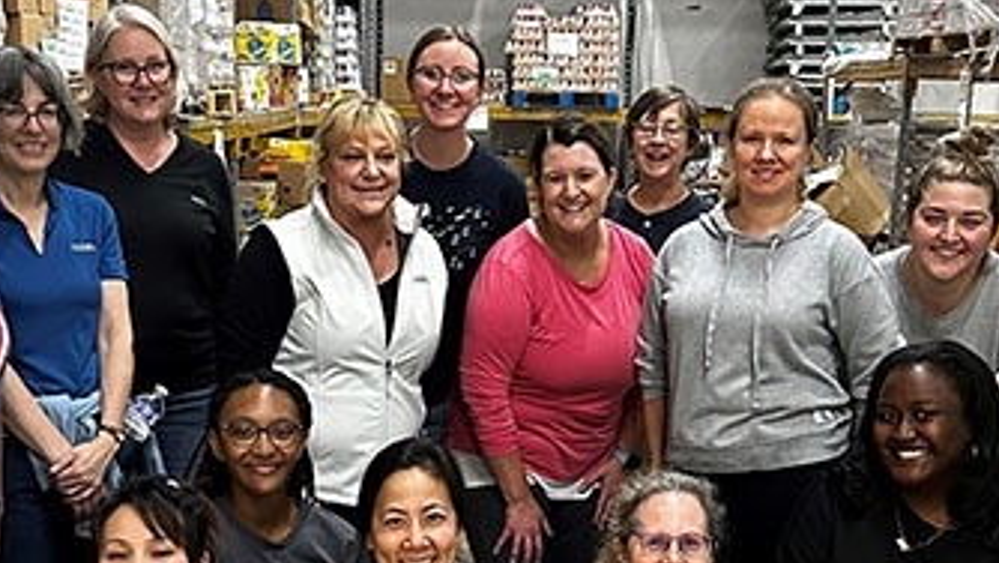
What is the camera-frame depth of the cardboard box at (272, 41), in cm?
529.3
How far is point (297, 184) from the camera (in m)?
5.477
